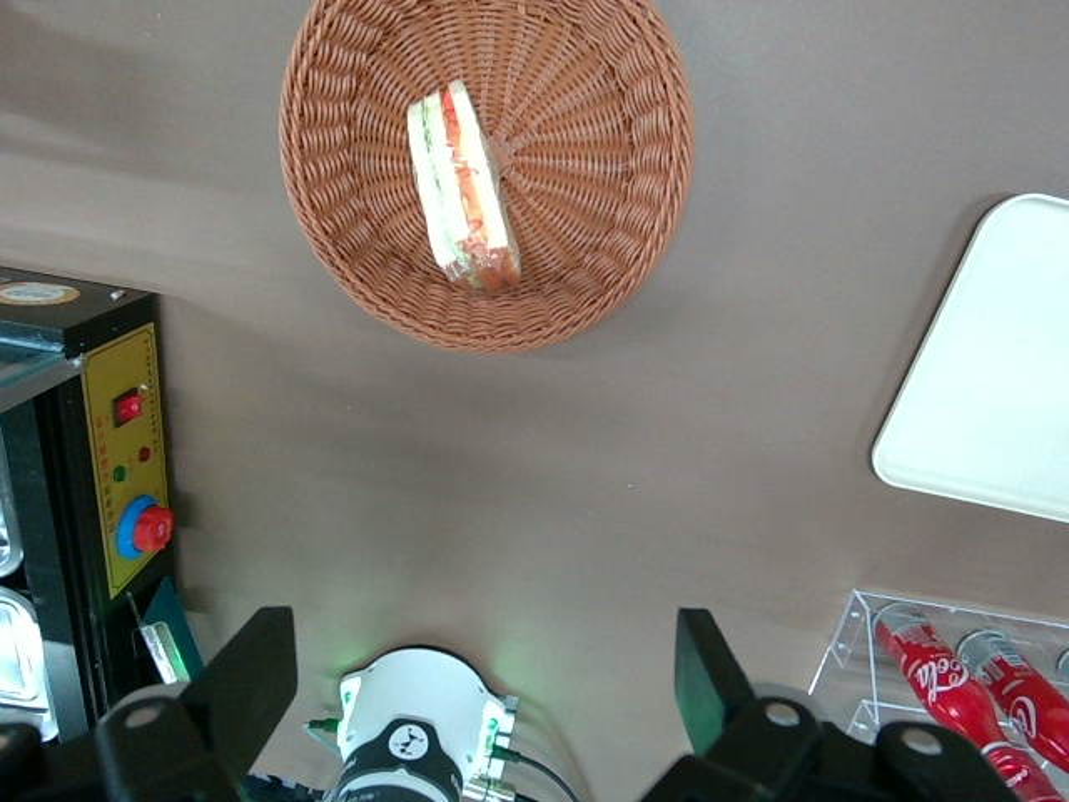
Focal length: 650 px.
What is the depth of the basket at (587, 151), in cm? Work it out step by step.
Actual size ~ 29.3 cm
Opposite edges: (283, 176), (690, 176)
Size in pixels = 690 - 283 = 407 px
Depth = focal length * actual size / size in pixels = 650 * 29.3 / 407 = 46.8 cm
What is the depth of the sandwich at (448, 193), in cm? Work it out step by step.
Actual size ~ 5.2 cm
Opposite edges: (420, 201), (496, 180)
Size in pixels = sqrt((496 - 420)**2 + (201 - 180)**2) = 79 px
Depth = focal length * actual size / size in pixels = 650 * 5.2 / 79 = 42.8 cm
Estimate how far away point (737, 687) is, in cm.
11.5
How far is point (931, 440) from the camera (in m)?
0.585
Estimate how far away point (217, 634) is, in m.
0.724
